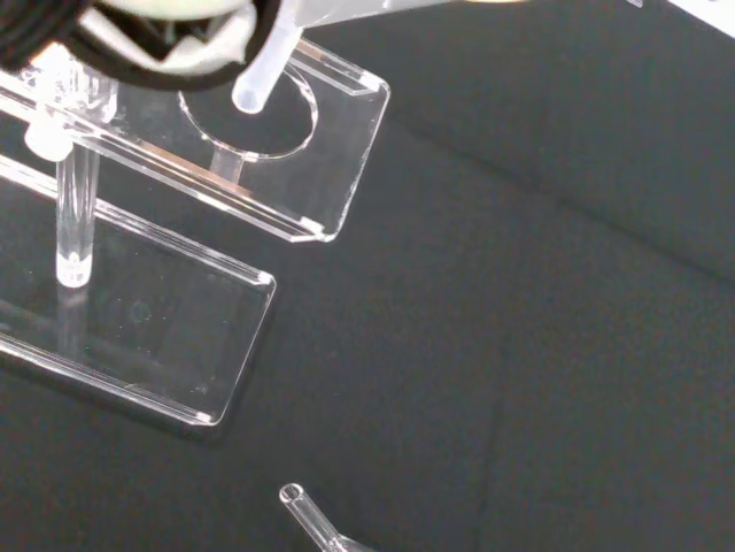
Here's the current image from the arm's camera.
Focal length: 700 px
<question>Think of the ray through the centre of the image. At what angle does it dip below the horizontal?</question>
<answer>55 deg</answer>
